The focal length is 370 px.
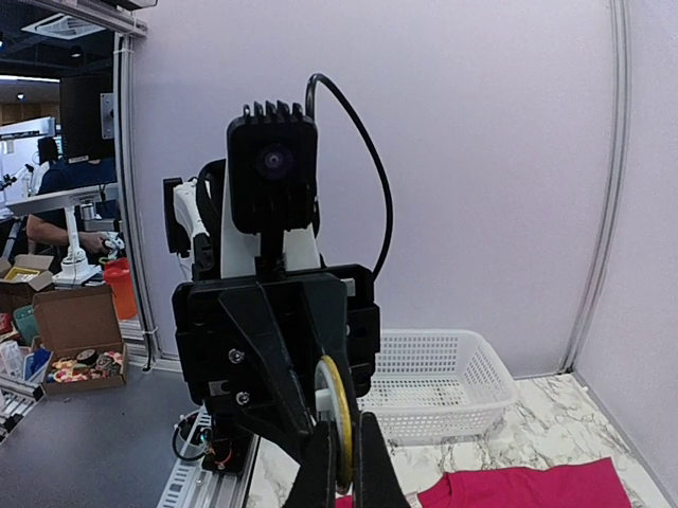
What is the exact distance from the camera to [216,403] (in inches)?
6.25

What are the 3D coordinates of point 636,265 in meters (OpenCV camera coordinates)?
(0.635, 0.027, 0.573)

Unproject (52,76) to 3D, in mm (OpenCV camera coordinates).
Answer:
(-3403, -2146, 3205)

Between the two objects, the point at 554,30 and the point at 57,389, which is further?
the point at 57,389

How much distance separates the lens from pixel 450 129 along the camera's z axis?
63.1 centimetres

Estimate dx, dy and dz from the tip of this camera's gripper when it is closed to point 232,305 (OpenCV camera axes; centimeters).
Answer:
(-4.1, -3.0, 4.9)

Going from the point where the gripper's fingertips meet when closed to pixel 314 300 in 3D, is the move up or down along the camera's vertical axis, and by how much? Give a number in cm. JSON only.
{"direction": "up", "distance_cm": 3.2}

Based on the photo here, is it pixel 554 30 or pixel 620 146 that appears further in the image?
pixel 620 146

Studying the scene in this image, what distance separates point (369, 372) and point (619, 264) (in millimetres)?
761

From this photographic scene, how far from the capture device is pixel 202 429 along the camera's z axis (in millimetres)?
578

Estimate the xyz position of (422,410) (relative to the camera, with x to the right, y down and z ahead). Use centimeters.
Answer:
(14.0, 24.1, 51.0)

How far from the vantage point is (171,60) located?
59.0cm

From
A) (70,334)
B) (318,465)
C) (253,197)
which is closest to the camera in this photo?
(318,465)

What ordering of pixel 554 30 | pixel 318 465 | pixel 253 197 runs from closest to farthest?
pixel 318 465 < pixel 253 197 < pixel 554 30

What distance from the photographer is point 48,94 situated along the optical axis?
3246 mm

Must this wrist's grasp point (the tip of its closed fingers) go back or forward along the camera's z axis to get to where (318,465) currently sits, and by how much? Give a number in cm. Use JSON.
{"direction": "back", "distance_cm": 2.5}

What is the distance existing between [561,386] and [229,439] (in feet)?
2.333

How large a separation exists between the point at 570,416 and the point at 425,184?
56.7 cm

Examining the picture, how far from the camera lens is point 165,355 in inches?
30.55

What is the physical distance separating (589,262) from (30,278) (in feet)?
9.668

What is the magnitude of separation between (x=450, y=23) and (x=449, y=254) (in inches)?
17.87

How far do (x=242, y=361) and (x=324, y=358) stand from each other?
2.54 inches

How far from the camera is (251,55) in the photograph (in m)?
0.591

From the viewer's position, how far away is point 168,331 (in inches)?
29.98

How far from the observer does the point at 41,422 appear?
50.4 cm

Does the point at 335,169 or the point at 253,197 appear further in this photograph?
the point at 335,169

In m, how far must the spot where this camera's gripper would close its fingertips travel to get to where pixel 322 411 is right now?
0.008
